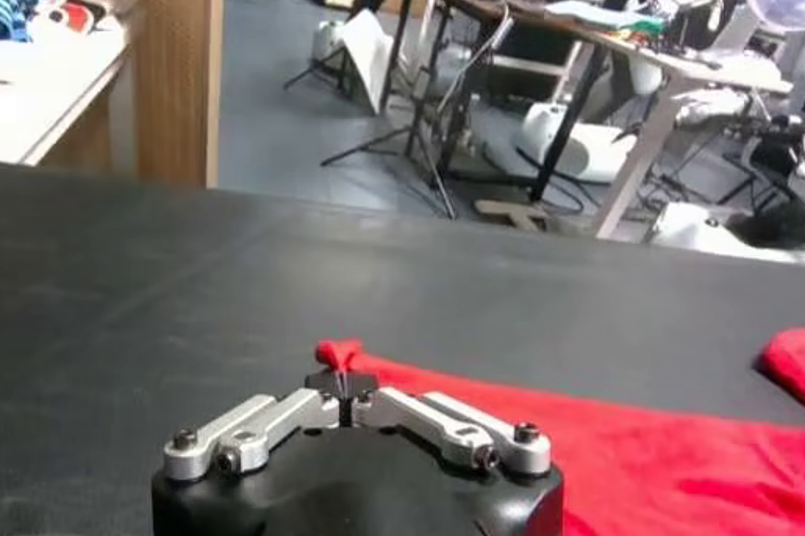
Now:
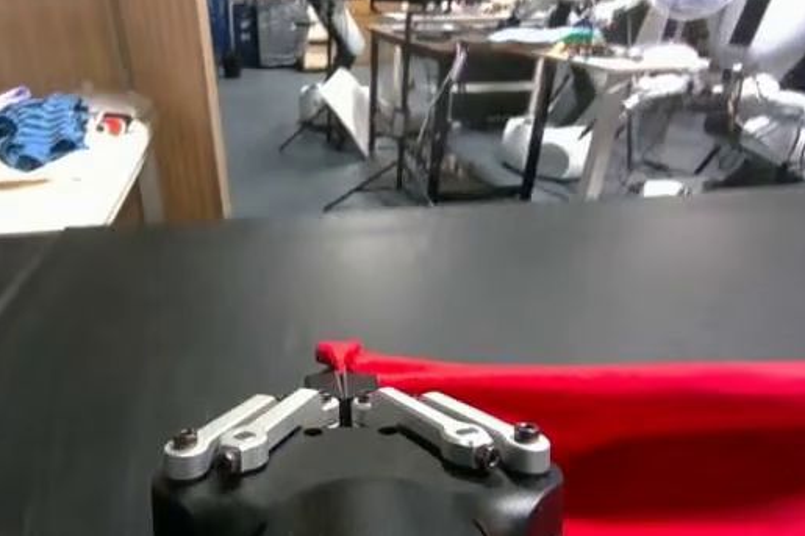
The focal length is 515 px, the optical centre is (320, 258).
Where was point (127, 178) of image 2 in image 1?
[80, 93]
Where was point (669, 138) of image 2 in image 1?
[690, 156]
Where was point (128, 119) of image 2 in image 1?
[100, 12]
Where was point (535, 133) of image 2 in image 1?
[564, 127]
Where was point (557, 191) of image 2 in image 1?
[570, 191]
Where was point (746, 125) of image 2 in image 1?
[803, 164]
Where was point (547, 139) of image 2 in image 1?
[573, 135]
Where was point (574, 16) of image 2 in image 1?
[634, 3]
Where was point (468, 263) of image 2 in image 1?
[561, 339]
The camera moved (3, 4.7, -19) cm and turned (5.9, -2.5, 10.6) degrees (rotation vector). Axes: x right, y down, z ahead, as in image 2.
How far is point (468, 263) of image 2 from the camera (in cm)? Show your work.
In image 1: (561, 339)
Lens distortion: small
Without the rotation = (561, 339) rotated by (-5.9, 2.5, -10.6) degrees = (610, 346)
Parallax in x = 610 - 468 = 142 px
Pixels from centre = 610 - 320 = 290 px
Depth = (focal length * move right - pixels from centre * move ahead) / parallax = (515 * 3 - 290 * (-19)) / 142 = (1545 - (-5510)) / 142 = 7055 / 142 = 49.7 cm
